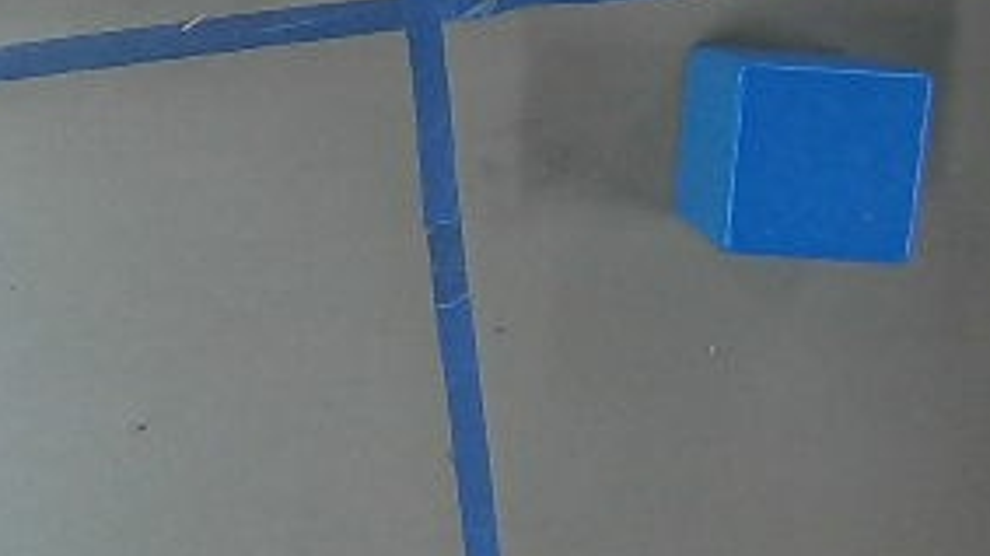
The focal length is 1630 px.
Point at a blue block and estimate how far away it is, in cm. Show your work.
Position in the image: (802, 141)
Edges: (684, 146), (921, 165)
Apparent size = √((921 - 684)² + (165 - 146)²) = 238 px
Physical size ≈ 5.9 cm
Depth = focal length × physical size / apparent size = 1630 × 5.9 / 238 = 40.4 cm
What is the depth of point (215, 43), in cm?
44.9
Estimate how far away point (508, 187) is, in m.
0.454
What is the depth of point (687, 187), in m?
0.442
